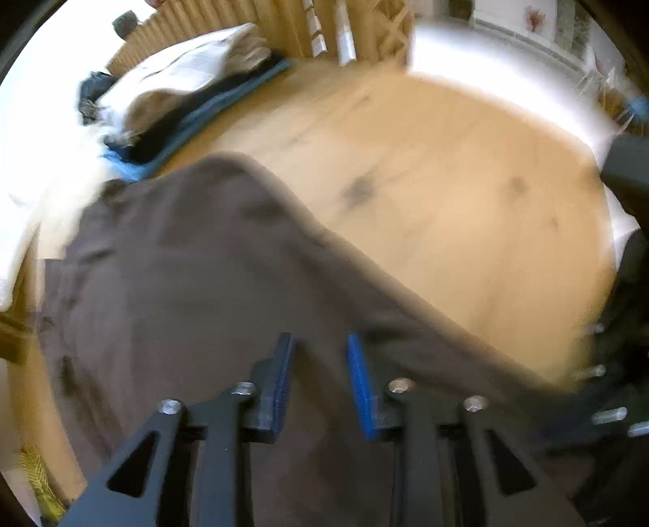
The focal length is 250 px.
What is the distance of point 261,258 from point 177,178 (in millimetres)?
128

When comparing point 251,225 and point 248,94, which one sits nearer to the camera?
point 251,225

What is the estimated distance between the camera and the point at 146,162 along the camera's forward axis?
0.733ft

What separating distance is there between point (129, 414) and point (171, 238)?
133mm

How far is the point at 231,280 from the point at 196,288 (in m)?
0.025

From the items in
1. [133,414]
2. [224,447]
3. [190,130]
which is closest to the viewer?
[224,447]

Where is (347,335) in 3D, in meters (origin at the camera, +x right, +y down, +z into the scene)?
(0.013, 0.031, 0.126)

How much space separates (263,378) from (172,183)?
0.647ft

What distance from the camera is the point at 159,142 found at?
0.225 m

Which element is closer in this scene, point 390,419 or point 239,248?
point 390,419

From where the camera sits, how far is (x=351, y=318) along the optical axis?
0.430ft

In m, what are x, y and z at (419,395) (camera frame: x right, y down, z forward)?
(0.031, 0.039, 0.069)

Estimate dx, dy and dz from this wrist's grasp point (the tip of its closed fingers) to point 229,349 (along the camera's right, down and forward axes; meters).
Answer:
(-0.051, 0.006, -0.004)

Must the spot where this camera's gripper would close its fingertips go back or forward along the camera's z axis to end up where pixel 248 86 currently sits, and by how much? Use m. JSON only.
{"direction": "forward", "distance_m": 0.134}

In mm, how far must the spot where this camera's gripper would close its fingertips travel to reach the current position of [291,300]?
27

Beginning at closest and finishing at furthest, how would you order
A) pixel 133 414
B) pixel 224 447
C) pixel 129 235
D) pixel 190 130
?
1. pixel 224 447
2. pixel 133 414
3. pixel 129 235
4. pixel 190 130

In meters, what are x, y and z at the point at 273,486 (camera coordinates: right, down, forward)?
(-0.024, 0.106, 0.089)

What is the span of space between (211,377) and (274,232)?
0.098 m

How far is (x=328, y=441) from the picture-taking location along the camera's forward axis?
100mm

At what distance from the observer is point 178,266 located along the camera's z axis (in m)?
0.154

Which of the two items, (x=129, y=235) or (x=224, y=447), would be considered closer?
(x=224, y=447)

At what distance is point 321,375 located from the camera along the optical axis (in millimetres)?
116

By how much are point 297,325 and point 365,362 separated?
48 mm

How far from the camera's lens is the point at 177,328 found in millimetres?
135

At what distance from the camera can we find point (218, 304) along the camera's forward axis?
140 millimetres

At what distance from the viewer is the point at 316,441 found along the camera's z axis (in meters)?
0.100

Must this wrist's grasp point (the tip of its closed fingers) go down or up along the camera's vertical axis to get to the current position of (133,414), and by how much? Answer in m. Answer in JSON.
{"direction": "down", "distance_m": 0.057}
